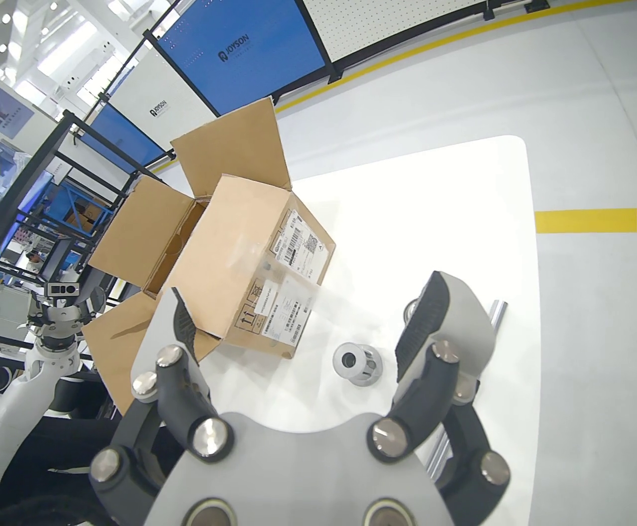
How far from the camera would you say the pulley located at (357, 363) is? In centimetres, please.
30.5 centimetres, roughly.
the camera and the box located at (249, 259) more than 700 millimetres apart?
no
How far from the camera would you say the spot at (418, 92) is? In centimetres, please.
The spot at (418, 92) sits about 150.0 centimetres away.
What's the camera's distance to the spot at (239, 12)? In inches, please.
69.1 inches, roughly.
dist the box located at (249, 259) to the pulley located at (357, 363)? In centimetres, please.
Estimated: 19.8 centimetres.
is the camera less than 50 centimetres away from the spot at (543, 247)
no
